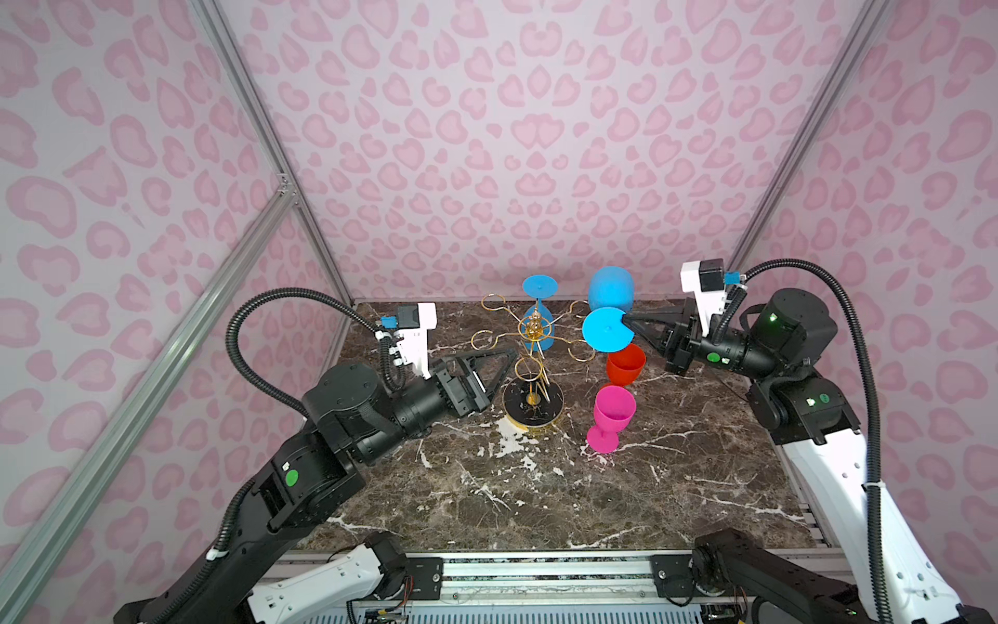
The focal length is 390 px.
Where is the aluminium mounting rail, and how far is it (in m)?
(527, 576), 0.762 m
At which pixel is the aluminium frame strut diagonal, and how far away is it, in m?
(125, 426), 0.532 m
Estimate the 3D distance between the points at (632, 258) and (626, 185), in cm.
23.9
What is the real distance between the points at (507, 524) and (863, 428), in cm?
74.1
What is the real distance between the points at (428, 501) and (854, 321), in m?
0.800
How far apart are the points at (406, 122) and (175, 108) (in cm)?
40.5
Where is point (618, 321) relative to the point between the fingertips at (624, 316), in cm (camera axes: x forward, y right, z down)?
0.3, -0.7, 0.6
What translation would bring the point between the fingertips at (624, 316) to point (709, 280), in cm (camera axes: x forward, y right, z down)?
-9.1, 7.7, -4.0
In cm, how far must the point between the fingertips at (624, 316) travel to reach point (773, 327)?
18.1
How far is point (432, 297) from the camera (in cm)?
126.0
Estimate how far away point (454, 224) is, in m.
1.069
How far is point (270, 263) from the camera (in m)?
0.901
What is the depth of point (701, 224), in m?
1.069
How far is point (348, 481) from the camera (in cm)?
39.0
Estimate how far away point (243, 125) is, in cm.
80.6
